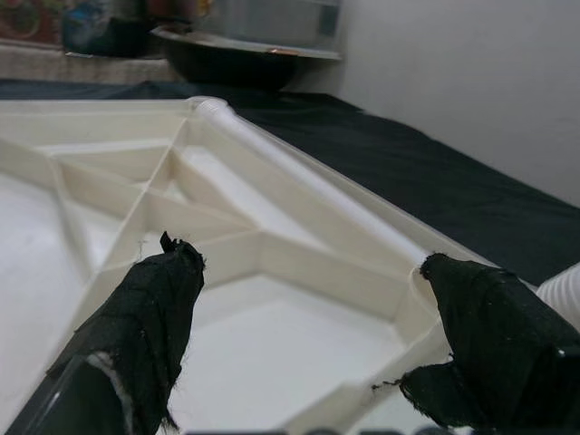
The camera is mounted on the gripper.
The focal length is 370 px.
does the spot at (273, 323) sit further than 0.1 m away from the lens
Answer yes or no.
Yes
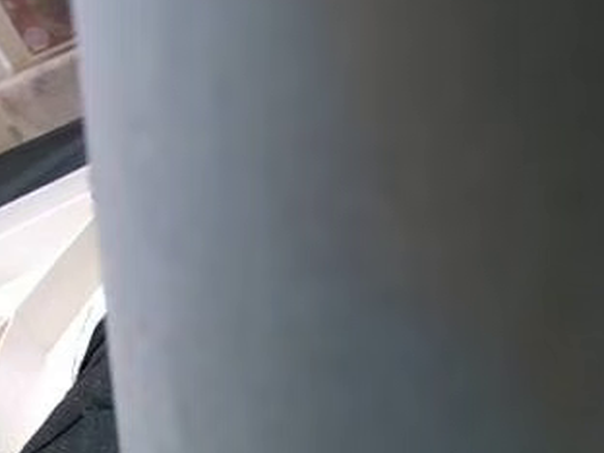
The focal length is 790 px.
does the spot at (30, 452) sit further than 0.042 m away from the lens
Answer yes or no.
Yes
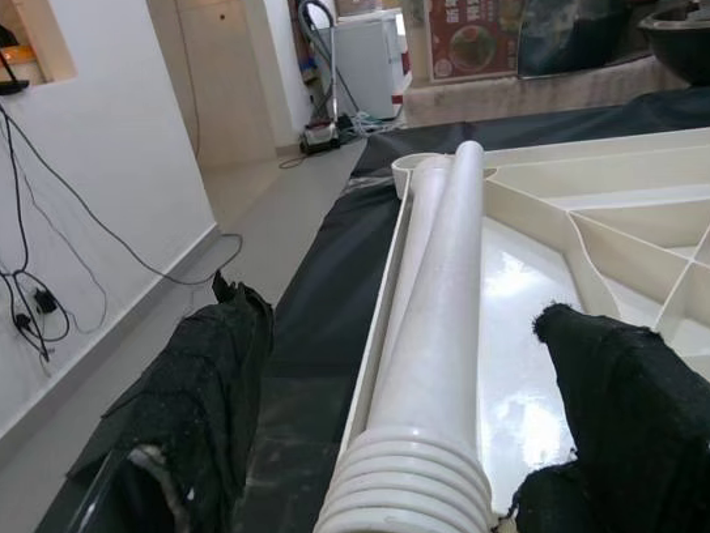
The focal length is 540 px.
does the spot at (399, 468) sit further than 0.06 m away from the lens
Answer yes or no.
Yes
